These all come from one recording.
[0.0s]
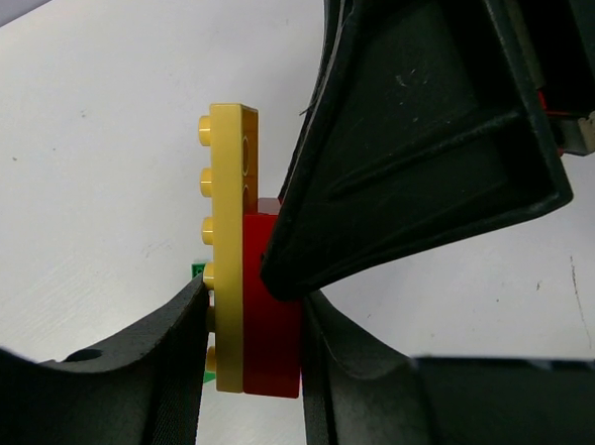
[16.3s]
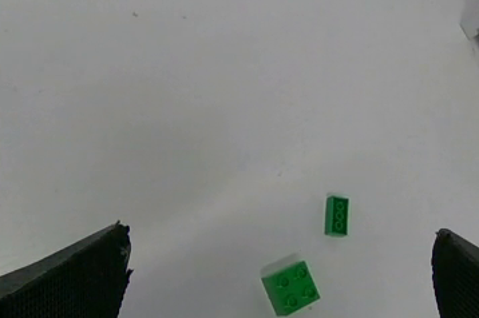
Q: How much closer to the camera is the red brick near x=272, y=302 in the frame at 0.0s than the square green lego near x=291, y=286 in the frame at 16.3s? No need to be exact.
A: 26 cm
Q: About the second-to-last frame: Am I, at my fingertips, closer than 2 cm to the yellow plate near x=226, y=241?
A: nope
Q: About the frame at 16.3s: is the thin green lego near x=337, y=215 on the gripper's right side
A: yep
